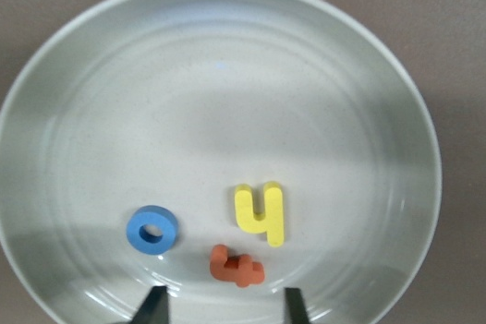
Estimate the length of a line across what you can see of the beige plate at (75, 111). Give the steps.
Real span ≈ 19.3 cm
Edges: (11, 88), (419, 265)
Span in pixels = √((419 − 11)² + (265 − 88)²) = 445 px
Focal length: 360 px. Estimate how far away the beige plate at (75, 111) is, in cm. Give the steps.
Distance from the camera = focal length × real span / span in pixels = 360 × 19.3 / 445 = 15.6 cm
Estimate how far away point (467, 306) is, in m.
0.22
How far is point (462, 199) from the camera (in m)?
0.19
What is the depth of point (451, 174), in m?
0.18
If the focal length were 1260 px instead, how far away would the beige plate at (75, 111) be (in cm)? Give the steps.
Distance from the camera = focal length × real span / span in pixels = 1260 × 19.3 / 445 = 54.6 cm
